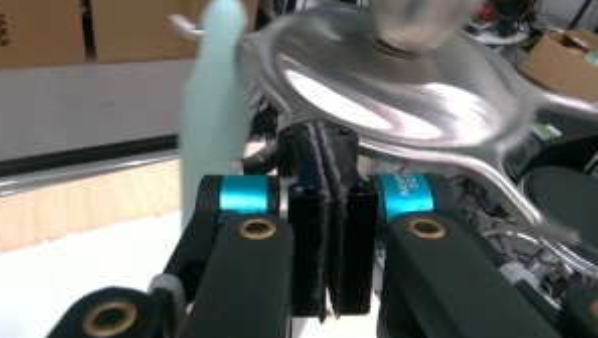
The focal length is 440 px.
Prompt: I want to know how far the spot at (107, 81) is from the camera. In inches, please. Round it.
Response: 67 in

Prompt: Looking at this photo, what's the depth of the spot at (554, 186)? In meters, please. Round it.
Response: 1.11 m

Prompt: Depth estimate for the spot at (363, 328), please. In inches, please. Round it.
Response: 20 in

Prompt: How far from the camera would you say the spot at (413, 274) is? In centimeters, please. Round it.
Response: 7 cm

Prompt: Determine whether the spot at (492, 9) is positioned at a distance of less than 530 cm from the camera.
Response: yes

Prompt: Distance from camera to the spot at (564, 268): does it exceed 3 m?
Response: no

